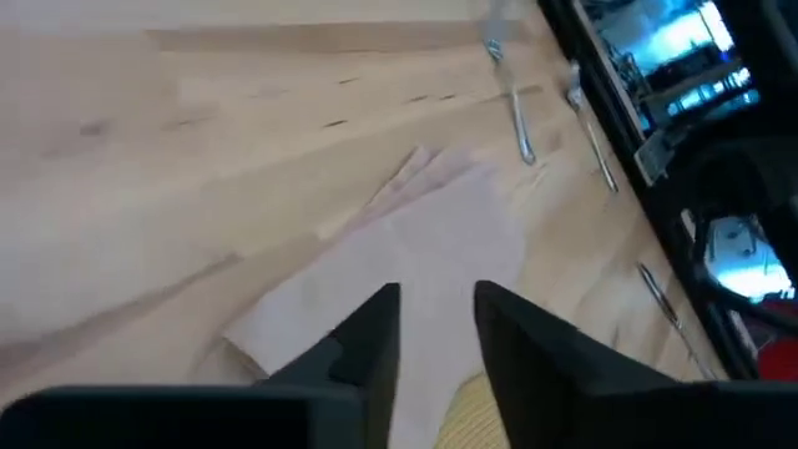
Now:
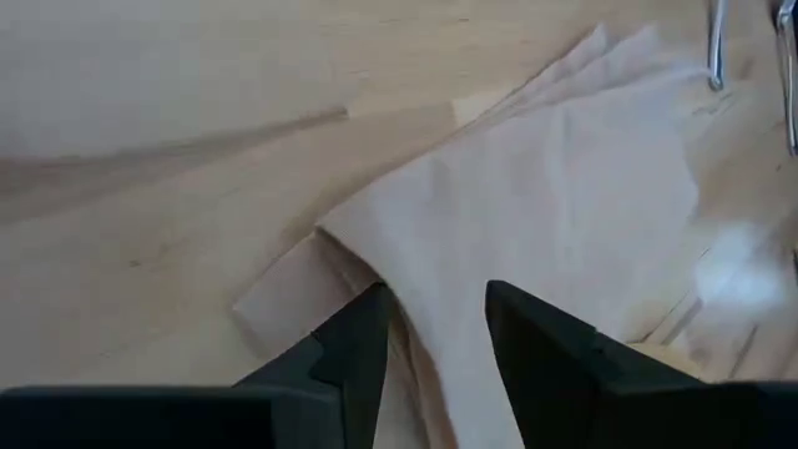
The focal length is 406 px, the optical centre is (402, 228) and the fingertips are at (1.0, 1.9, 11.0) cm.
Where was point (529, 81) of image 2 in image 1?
[372, 198]
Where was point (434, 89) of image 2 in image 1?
[300, 223]
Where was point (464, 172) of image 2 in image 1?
[332, 273]
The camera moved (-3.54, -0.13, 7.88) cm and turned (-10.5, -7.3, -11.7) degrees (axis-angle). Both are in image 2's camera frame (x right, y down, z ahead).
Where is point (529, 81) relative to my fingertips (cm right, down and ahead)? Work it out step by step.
Match in image 1: (372, 198)
Lens distortion: small
Without the rotation = (372, 198) rotated by (10.5, 7.3, 11.7) degrees = (438, 121)
Shift in x = 438 - 529 = -91 px
Pixels from centre = 438 - 402 = 36 px
Depth = (focal length × move right - pixels from centre × move ahead) / shift = (406 × (-3.54) - 36 × 7.88) / (-91) = (-1437.24 - 283.68) / (-91) = -1720.92 / (-91) = 18.9 cm
Right of the camera = (x - centre x) × depth / focal length = (529 - 402) × 18.9 / 406 = 5.9 cm
Down from the camera = (y - centre y) × depth / focal length = (81 - 228) × 18.9 / 406 = -6.8 cm
From the fingertips = (right, down, depth) - fingertips = (5.9, -6.8, 18.9) - (1.0, 1.9, 11.0) = (4.9, -8.7, 7.9) cm
If I closed now, would that point be between the fingertips? no
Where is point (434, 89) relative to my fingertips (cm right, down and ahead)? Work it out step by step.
Match in image 1: (300, 223)
Lens distortion: small
Without the rotation = (300, 223) rotated by (10.5, 7.3, 11.7) degrees = (362, 133)
Shift in x = 362 - 434 = -72 px
Pixels from centre = 362 - 402 = -40 px
Depth = (focal length × move right - pixels from centre × move ahead) / shift = (406 × (-3.54) - (-40) × 7.88) / (-72) = (-1437.24 - (-315.2)) / (-72) = -1122.04 / (-72) = 15.6 cm
Right of the camera = (x - centre x) × depth / focal length = (434 - 402) × 15.6 / 406 = 1.2 cm
Down from the camera = (y - centre y) × depth / focal length = (89 - 228) × 15.6 / 406 = -5.3 cm
From the fingertips = (right, down, depth) - fingertips = (1.2, -5.3, 15.6) - (1.0, 1.9, 11.0) = (0.2, -7.2, 4.6) cm
If I closed now, would that point be between the fingertips? no
